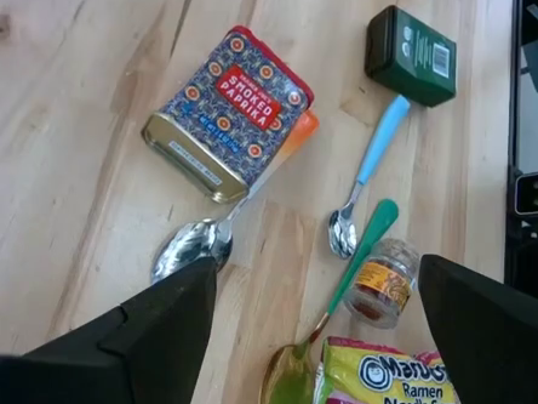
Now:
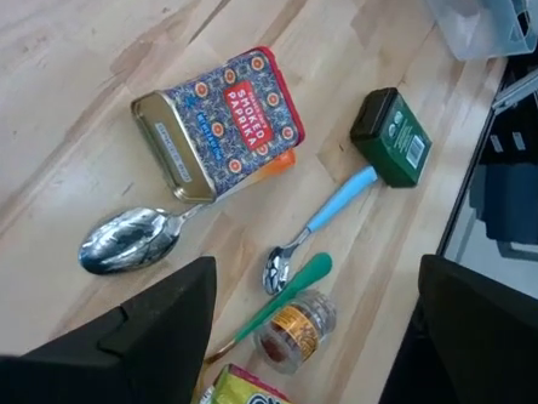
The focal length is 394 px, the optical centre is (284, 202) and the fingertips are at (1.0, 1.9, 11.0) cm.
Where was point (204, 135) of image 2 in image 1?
[213, 135]
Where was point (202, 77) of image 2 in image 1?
[190, 80]
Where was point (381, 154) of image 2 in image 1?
[405, 79]
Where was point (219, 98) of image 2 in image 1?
[214, 94]
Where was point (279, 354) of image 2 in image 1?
[375, 312]
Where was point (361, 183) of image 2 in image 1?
[396, 117]
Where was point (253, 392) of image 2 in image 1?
[362, 355]
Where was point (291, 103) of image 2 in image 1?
[286, 68]
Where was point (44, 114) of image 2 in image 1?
[71, 175]
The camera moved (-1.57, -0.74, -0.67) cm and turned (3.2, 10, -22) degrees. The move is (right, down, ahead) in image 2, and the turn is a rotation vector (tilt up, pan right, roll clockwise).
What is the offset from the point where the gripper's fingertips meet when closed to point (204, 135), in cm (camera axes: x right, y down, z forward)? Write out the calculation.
Match in image 1: (213, 135)
Lens distortion: small
Corrected for the turn = (213, 135) rotated by (-3.2, -10, 22) degrees = (170, 119)
Shift in x = 170 - 204 = -34 px
Pixels from centre = 170 - 284 = -114 px
Depth = (focal length * move right - pixels from centre * move ahead) / shift = (394 * (-1.57) - (-114) * (-0.67)) / (-34) = (-618.58 - 76.38) / (-34) = -694.96 / (-34) = 20.4 cm
Right of the camera = (x - centre x) * depth / focal length = (204 - 284) * 20.4 / 394 = -4.1 cm
Down from the camera = (y - centre y) * depth / focal length = (135 - 202) * 20.4 / 394 = -3.5 cm
Offset = (right, down, depth) - fingertips = (-4.1, -3.5, 20.4) - (1.0, 1.9, 11.0) = (-5.1, -5.4, 9.4) cm
Between the fingers? no
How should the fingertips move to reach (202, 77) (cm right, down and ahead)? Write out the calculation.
Match in image 1: (190, 80)
Lens distortion: small
Corrected for the turn = (190, 80) rotated by (-3.2, -10, 22) degrees = (169, 58)
Shift in x = 169 - 202 = -33 px
Pixels from centre = 169 - 284 = -115 px
Depth = (focal length * move right - pixels from centre * move ahead) / shift = (394 * (-1.57) - (-115) * (-0.67)) / (-33) = (-618.58 - 77.05) / (-33) = -695.63 / (-33) = 21.1 cm
Right of the camera = (x - centre x) * depth / focal length = (202 - 284) * 21.1 / 394 = -4.4 cm
Down from the camera = (y - centre y) * depth / focal length = (77 - 202) * 21.1 / 394 = -6.7 cm
Offset = (right, down, depth) - fingertips = (-4.4, -6.7, 21.1) - (1.0, 1.9, 11.0) = (-5.4, -8.6, 10.1) cm
Between the fingers? no
